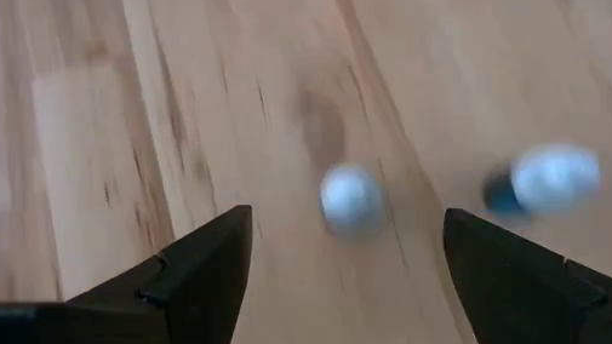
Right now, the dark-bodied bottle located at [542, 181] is 5.3 cm from the gripper tips.
